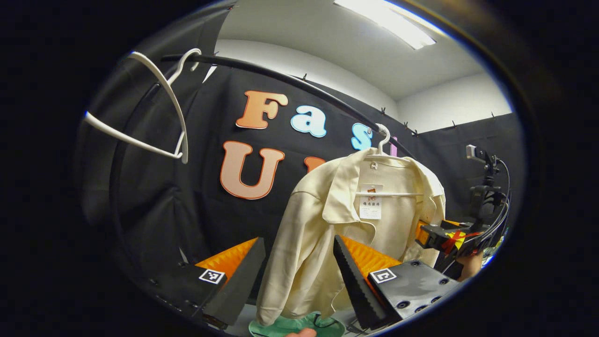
At what distance from the camera does point x=271, y=87 appear? Answer: Looks like 0.828 m.
I want the depth gap: how far behind the black rail at pixel x=290, y=79 is point x=285, y=136? Answer: It's 0.591 m deeper.
Could you estimate how far point x=356, y=74 is from the camera? Answer: I'd say 1.693 m.
In this picture, how far from the camera is point x=336, y=120? Answer: Maybe 0.917 m.
Let me know the depth of point x=325, y=195. Answer: It's about 0.277 m away.
Where along the depth axis is point x=392, y=220, counting from the camera? Answer: I'd estimate 0.260 m.
